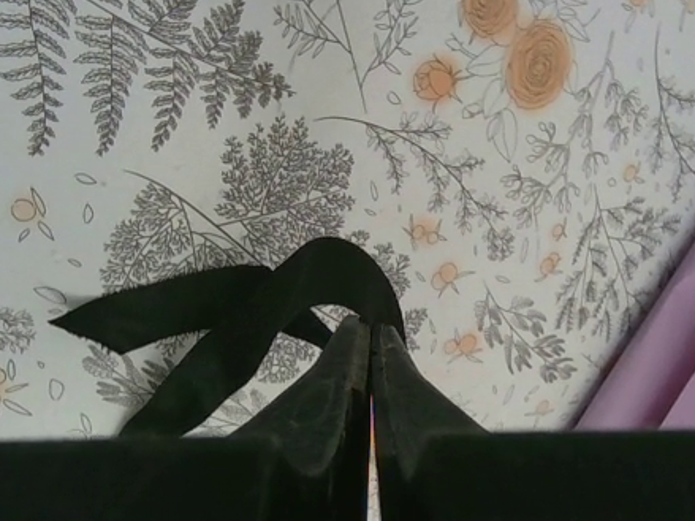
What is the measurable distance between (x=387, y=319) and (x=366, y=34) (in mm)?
129

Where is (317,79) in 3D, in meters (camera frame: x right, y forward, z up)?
(-0.011, 0.234, 0.068)

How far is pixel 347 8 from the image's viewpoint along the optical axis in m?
0.229

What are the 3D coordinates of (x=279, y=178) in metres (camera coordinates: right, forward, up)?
(-0.026, 0.243, 0.032)

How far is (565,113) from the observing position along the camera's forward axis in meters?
0.298

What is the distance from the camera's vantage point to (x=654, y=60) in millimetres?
311

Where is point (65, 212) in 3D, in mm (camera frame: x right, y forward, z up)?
(-96, 212, 16)

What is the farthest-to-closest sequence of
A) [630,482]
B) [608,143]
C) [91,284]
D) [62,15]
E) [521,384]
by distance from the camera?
[521,384]
[608,143]
[91,284]
[62,15]
[630,482]

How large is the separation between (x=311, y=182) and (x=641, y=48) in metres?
0.187

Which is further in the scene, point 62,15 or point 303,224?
point 303,224

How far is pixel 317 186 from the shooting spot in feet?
0.826

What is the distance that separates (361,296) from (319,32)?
11.6 centimetres

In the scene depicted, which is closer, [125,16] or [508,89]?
[125,16]

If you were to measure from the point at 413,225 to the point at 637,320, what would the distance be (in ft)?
0.651

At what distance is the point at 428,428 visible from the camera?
83mm

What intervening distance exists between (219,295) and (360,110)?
3.66 inches

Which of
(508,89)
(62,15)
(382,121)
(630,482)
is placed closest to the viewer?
(630,482)

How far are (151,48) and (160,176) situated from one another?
4.4 centimetres

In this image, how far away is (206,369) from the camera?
0.846 ft

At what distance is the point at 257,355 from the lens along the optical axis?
268mm

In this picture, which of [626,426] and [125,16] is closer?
[125,16]

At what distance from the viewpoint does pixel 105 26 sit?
0.196 m

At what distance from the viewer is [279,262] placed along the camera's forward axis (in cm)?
25.7
